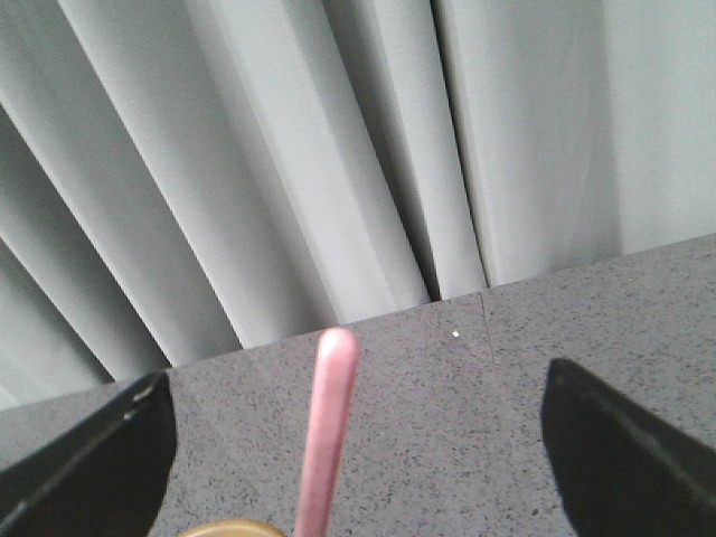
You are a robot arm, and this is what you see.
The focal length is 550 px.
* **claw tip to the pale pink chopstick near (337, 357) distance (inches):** 0.9
